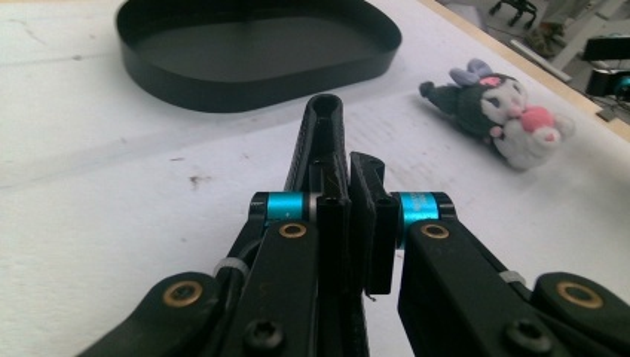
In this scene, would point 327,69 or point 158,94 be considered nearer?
point 158,94

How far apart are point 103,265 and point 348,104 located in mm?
232

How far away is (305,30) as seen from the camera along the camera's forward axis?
380 mm

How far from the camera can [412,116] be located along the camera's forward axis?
1.064 ft

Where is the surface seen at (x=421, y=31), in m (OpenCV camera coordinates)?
(0.165, -0.223, 0.492)

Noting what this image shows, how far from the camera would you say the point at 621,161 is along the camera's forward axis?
1.266 ft

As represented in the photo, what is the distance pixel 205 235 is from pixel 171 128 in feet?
0.306

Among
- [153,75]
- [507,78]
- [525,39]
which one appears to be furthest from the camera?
[525,39]

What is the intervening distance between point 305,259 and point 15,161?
8.47 inches

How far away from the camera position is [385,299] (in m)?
0.190

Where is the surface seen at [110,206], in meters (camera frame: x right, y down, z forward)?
(-0.117, 0.017, 0.185)

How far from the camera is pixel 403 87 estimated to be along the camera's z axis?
0.360m

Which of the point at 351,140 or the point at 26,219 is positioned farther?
the point at 351,140

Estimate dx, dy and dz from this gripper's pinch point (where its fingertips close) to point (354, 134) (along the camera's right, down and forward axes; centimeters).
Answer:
(2.5, -4.4, 16.9)

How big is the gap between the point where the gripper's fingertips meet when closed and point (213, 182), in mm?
126

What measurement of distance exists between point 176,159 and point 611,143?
51.6cm

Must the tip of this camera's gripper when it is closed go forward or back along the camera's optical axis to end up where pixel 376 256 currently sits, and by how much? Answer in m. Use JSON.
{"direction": "back", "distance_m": 0.028}

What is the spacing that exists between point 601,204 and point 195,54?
41.5cm

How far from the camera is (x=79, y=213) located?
177 mm

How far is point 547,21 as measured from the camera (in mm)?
2431

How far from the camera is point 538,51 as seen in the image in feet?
8.217

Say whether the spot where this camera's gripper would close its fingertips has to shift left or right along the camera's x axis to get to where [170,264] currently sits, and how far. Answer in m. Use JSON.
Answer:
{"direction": "left", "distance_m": 0.088}

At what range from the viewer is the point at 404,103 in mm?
338

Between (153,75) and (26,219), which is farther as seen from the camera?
(153,75)

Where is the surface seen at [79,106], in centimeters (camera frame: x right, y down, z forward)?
(-16.6, -5.0, 22.6)

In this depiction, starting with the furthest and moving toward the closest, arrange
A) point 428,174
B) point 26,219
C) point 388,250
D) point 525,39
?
1. point 525,39
2. point 428,174
3. point 26,219
4. point 388,250

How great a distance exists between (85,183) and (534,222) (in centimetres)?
33.2
